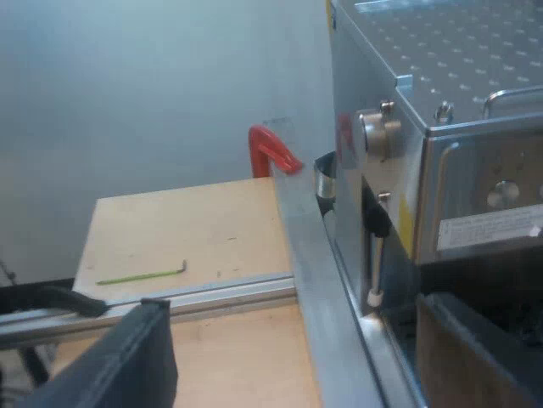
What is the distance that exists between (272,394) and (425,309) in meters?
0.439

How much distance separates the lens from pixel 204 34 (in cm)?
103.6

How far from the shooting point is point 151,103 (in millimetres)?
1118

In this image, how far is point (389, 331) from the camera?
19.68 inches

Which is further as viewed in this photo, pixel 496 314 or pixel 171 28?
pixel 171 28

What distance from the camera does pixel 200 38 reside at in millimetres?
1040

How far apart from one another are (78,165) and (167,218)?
54.5cm

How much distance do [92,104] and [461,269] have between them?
890 millimetres

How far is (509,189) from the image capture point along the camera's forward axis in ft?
0.983

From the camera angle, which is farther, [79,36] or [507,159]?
[79,36]

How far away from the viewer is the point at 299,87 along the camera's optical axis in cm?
111.6

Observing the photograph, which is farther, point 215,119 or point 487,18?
point 215,119

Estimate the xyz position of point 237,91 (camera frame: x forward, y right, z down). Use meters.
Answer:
(1.114, -0.089, -0.271)

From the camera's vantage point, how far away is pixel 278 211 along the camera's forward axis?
692 mm

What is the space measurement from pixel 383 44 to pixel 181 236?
0.442 meters

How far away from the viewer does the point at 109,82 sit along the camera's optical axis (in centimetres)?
108.3

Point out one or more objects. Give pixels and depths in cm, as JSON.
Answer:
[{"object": "espresso machine", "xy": [441, 76], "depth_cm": 31.5}]

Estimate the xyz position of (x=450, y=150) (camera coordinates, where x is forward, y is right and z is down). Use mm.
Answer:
(278, 93, -36)
